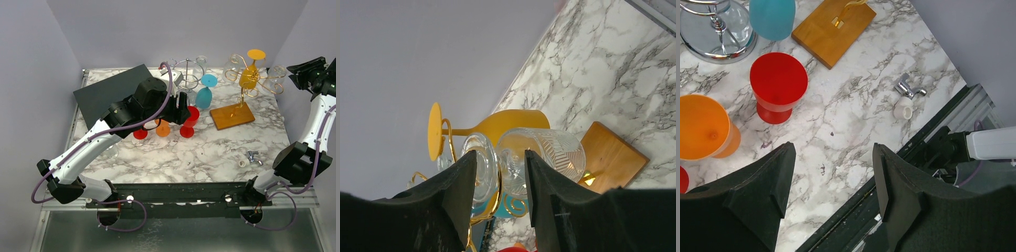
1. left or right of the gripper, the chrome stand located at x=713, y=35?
left
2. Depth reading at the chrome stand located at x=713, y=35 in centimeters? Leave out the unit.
43.7
